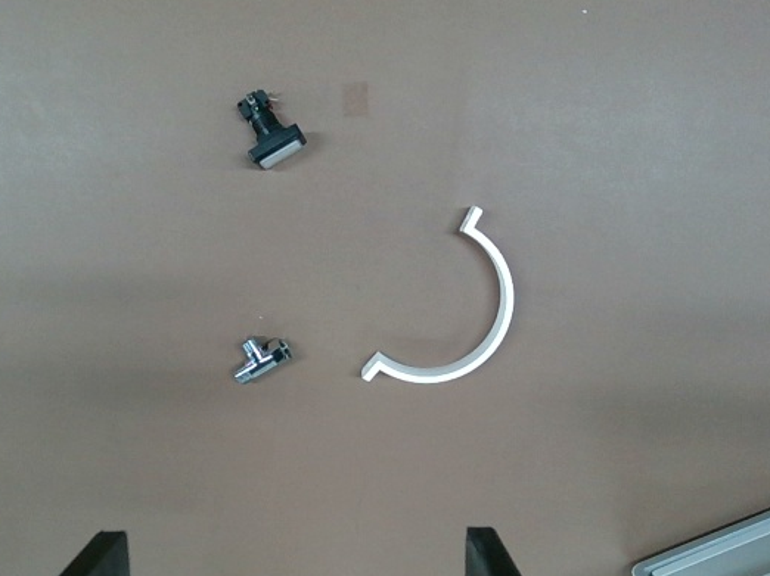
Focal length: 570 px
jaw tip to the white curved strip at (x=379, y=363) distance (inches)	16
